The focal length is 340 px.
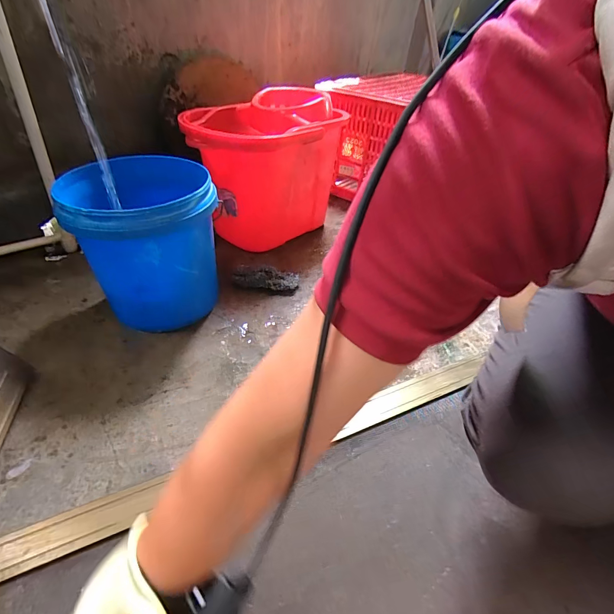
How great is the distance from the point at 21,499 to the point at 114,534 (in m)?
0.15

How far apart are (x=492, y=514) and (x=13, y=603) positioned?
569mm

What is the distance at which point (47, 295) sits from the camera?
2.454 feet

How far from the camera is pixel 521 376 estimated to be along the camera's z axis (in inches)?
11.55

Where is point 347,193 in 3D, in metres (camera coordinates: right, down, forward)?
(0.152, -0.434, 1.354)

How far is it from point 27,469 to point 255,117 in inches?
35.45

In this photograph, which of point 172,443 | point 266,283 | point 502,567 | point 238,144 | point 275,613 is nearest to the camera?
point 275,613

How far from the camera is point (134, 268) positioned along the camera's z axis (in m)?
0.58

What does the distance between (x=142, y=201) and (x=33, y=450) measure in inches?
20.41

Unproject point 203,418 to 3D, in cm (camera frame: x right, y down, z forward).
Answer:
(-16.9, 18.1, 53.9)

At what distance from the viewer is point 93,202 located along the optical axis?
0.64 meters

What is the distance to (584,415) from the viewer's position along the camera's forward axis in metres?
0.27

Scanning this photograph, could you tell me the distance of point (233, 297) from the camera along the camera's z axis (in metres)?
0.79

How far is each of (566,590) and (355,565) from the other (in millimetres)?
249

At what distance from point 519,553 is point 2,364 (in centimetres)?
78.2

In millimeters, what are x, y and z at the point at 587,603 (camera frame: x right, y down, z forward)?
(321, 341, 394)

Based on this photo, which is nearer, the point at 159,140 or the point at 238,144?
the point at 238,144

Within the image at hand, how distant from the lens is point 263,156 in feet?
2.48

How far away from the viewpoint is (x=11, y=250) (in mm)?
858

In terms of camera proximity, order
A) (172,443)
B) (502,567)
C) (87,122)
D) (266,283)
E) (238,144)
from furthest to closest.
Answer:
(266,283), (238,144), (87,122), (172,443), (502,567)

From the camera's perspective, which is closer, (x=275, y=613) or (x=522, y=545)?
(x=275, y=613)

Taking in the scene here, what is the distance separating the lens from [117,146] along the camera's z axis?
1.16 meters

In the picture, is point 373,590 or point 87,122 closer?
point 373,590
